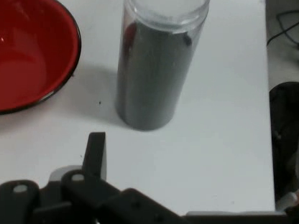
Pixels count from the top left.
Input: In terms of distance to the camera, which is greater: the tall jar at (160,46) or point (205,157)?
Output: point (205,157)
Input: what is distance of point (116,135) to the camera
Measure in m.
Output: 0.443
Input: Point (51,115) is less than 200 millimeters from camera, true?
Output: no
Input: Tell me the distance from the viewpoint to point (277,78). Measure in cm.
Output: 116.1
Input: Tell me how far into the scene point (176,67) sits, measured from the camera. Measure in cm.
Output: 35.2
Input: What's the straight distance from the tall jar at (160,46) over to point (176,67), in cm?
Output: 3.5
